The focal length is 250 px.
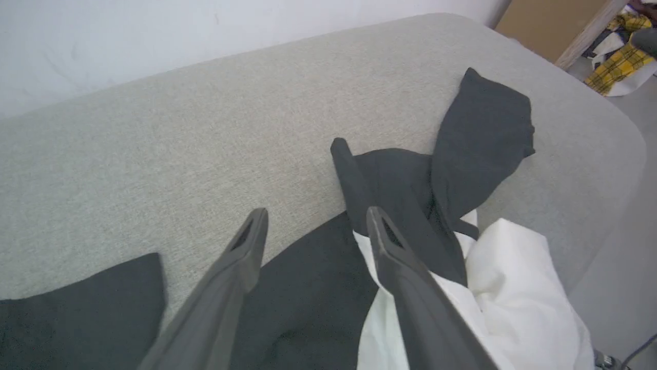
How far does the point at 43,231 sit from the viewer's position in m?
0.19

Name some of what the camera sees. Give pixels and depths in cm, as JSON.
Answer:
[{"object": "cardboard box", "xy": [559, 25], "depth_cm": 73.2}, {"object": "black shoulder", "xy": [389, 180], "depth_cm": 23.3}]

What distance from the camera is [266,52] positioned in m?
0.39

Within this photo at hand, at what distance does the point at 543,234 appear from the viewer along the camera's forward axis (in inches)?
9.81

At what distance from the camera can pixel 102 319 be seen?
162 millimetres

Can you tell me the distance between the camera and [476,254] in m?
0.20

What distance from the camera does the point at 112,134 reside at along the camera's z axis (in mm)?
259

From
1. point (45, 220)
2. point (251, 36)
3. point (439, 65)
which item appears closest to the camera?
point (45, 220)

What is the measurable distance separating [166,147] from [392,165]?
0.22 metres

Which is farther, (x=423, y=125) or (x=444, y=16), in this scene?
(x=444, y=16)

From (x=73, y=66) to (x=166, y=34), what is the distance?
151mm

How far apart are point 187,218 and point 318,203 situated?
10.9 centimetres

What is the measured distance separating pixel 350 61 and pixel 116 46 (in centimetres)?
38.0

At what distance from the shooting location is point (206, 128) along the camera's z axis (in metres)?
0.27

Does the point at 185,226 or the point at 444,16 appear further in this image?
the point at 444,16

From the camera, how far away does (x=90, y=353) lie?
0.497 ft

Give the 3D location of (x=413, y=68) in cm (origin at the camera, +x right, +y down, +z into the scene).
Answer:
(13.8, -17.4, 39.2)

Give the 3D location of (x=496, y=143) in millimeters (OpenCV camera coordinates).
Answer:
(203, -44, 297)
